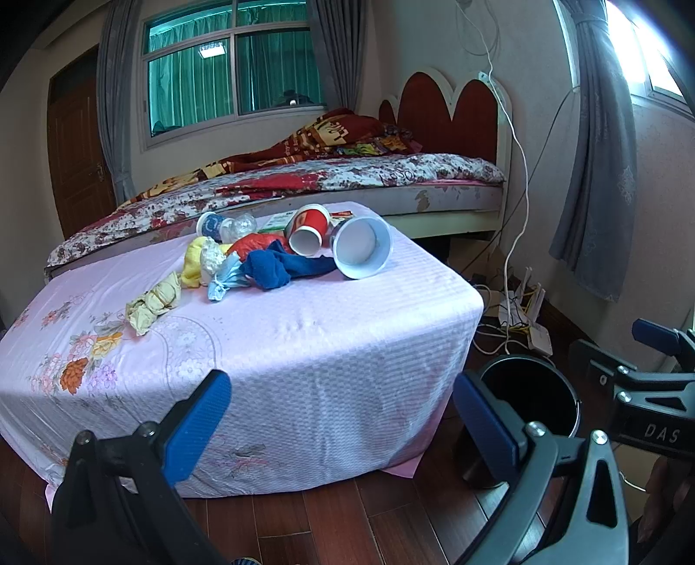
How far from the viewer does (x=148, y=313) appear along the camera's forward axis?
11.57 inches

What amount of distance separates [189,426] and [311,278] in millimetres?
308

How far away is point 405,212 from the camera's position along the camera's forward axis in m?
0.867

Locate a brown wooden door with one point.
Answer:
(78, 152)

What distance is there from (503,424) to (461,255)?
114.8 cm

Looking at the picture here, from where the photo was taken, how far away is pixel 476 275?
108.5 cm

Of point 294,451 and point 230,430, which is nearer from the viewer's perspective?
point 230,430

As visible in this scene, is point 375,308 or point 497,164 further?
point 497,164

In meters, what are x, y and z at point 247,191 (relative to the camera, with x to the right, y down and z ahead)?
(-0.274, -0.311, 0.715)

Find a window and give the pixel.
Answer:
(235, 65)

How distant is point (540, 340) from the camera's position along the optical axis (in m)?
0.737

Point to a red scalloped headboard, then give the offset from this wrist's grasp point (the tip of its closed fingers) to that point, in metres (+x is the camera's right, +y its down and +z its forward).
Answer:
(443, 113), offset (0.565, -1.024, 0.984)

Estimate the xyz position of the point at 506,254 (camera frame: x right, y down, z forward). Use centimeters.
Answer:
(77.5, -19.4, 105.5)

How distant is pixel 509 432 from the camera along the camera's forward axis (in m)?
0.063

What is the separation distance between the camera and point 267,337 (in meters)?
0.276

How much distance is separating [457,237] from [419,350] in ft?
3.069

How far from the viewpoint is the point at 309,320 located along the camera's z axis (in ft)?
0.966

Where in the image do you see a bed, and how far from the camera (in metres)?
(348, 183), 0.764 metres

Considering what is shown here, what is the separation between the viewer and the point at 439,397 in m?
0.371

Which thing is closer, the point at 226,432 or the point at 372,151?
the point at 226,432

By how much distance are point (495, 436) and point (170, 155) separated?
2437mm
